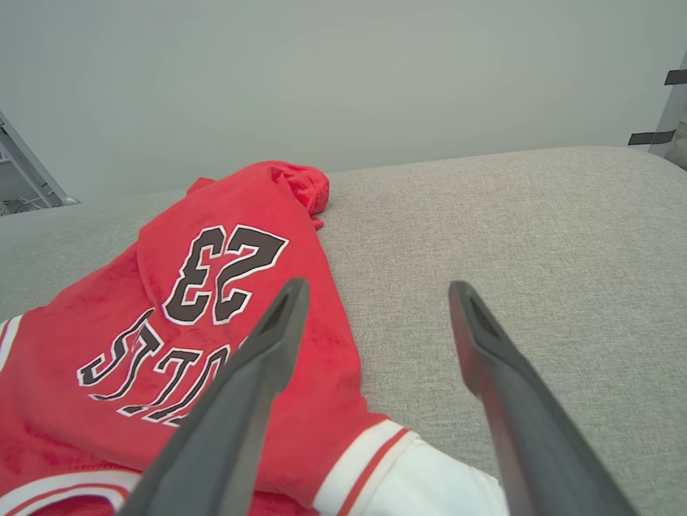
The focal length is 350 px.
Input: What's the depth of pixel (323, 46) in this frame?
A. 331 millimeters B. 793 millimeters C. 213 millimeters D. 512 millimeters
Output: D.
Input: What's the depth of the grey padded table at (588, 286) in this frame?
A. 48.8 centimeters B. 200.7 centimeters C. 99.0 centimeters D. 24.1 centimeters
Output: D.
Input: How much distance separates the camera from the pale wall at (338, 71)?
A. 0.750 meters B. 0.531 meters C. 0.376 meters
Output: B.
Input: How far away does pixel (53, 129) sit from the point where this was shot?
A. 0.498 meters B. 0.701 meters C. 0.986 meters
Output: B.
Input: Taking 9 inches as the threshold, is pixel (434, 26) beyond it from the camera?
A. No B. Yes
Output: B.
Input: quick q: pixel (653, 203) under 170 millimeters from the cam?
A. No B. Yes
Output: A.
